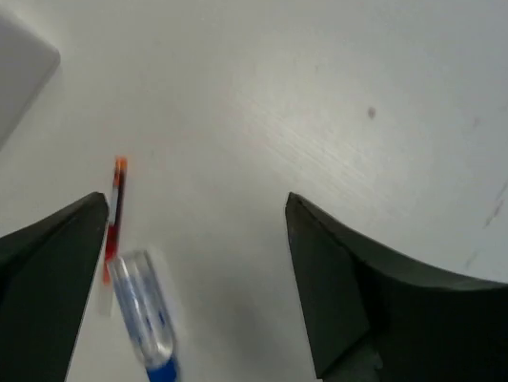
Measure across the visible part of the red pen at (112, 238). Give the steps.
Actual size ≈ 11.7 cm
Edges: (107, 285), (121, 157)
Size in the image = √((121 − 107)² + (285 − 157)²) = 129 px
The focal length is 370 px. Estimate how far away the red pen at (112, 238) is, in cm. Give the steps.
Distance = focal length × actual size ÷ size in the image = 370 × 11.7 ÷ 129 = 33.6 cm
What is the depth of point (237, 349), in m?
0.303
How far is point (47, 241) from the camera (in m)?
0.096
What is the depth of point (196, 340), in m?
0.312
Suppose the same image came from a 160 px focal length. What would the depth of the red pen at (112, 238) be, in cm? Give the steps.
Distance = focal length × actual size ÷ size in the image = 160 × 11.7 ÷ 129 = 14.5 cm
